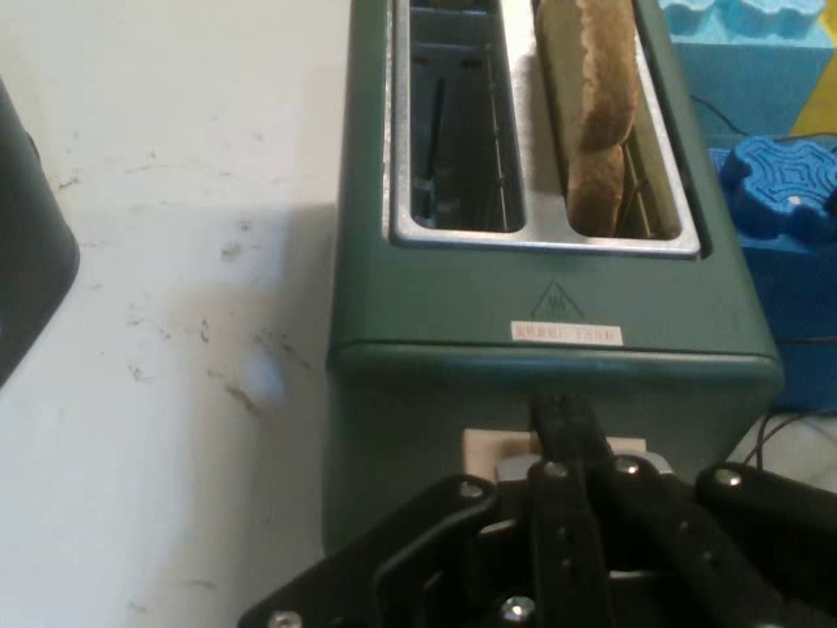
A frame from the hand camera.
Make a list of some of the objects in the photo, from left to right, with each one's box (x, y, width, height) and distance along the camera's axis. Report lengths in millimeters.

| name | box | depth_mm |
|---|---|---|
| black plastic object | [0, 81, 80, 305] | 367 |
| green toaster | [324, 0, 458, 548] | 216 |
| bread slice | [538, 0, 102, 237] | 220 |
| blue foam block | [659, 0, 175, 147] | 1048 |
| blue foam block | [710, 137, 127, 271] | 799 |

